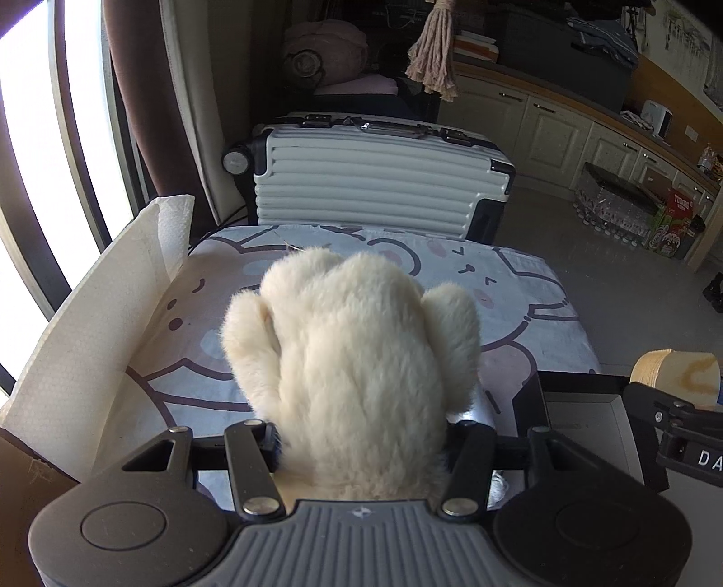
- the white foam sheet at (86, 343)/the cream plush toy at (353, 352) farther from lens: the white foam sheet
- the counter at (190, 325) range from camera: 46.0 centimetres
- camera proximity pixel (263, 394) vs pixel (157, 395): pixel (263, 394)
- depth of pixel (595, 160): 116.4 centimetres
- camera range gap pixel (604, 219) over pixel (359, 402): 105.3 centimetres
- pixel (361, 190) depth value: 58.0 centimetres
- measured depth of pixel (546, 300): 55.6 centimetres
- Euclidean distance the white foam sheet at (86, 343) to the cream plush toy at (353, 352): 38.4 centimetres
